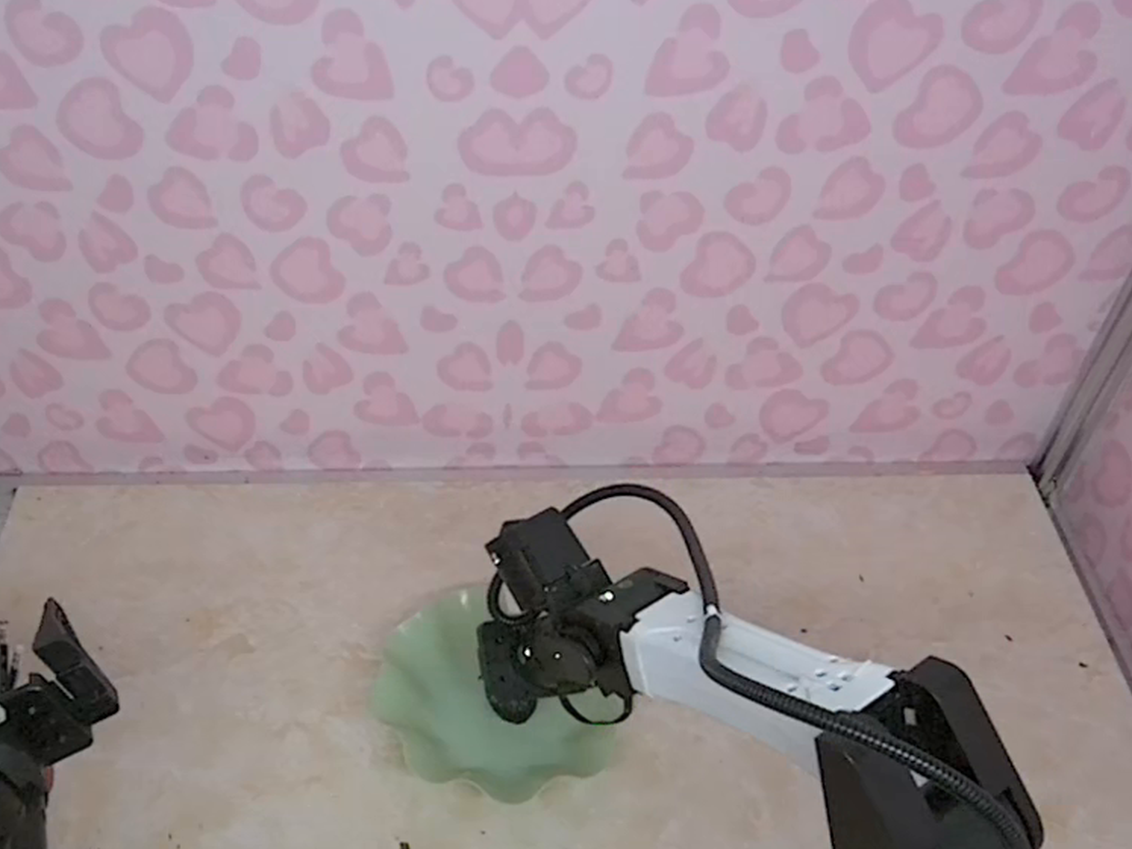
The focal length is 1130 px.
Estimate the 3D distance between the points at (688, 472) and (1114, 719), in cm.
47.9
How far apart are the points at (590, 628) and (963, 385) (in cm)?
66.5
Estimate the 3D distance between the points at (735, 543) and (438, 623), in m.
0.346
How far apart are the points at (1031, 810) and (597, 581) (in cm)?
32.1
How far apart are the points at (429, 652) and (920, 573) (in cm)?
51.4
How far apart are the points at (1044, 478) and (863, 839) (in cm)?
83.4
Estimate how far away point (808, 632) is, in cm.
110.5
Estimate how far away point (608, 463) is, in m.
1.262
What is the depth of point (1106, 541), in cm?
119.8
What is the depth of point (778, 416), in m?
1.219
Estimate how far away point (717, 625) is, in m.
0.691
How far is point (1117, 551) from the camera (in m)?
1.175
